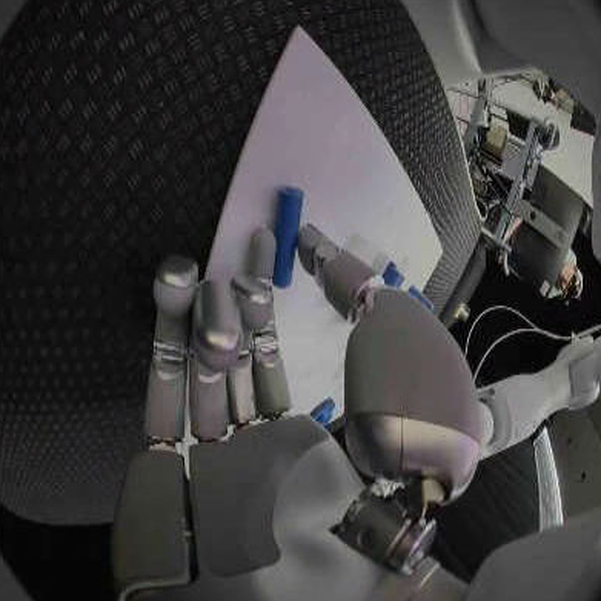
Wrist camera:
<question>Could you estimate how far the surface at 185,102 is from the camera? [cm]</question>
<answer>6.6 cm</answer>
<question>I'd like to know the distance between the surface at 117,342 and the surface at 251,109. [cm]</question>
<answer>13.2 cm</answer>
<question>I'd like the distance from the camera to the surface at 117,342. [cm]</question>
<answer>9.6 cm</answer>
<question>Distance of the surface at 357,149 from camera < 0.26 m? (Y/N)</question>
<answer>Y</answer>
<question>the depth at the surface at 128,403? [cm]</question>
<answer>11.9 cm</answer>
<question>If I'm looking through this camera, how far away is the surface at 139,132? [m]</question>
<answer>0.061 m</answer>
